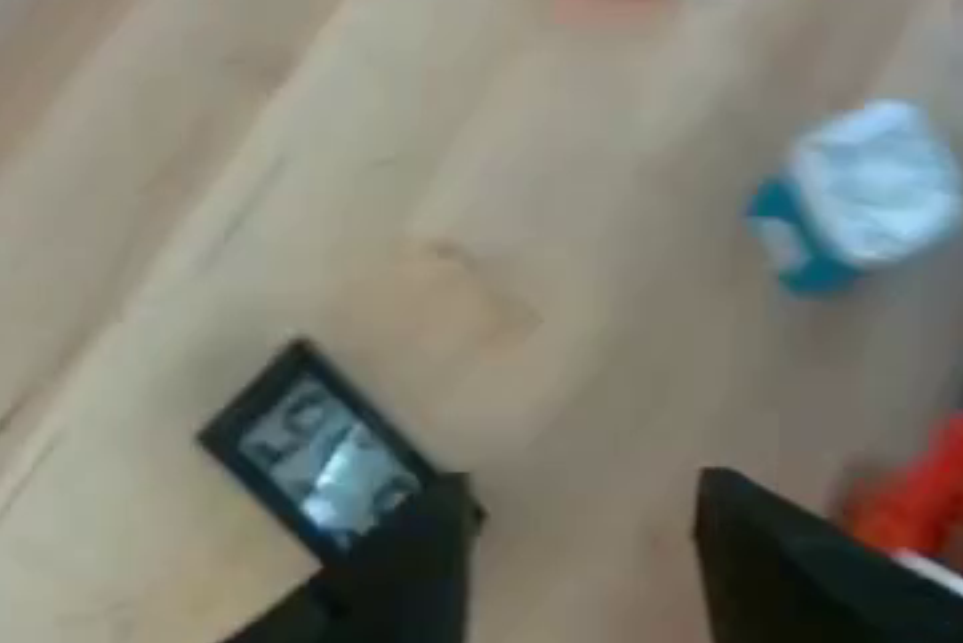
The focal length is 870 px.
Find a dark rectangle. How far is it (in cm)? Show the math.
Position in the image: (318, 462)
Endpoints: (266, 505), (368, 403)
Apparent size = √((368 - 266)² + (505 - 403)²) = 144 px
Actual size ≈ 3.4 cm
Distance = focal length × actual size / apparent size = 870 × 3.4 / 144 = 20.5 cm
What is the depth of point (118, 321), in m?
0.220
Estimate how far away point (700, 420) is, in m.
0.228
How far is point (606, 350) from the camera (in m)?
0.228
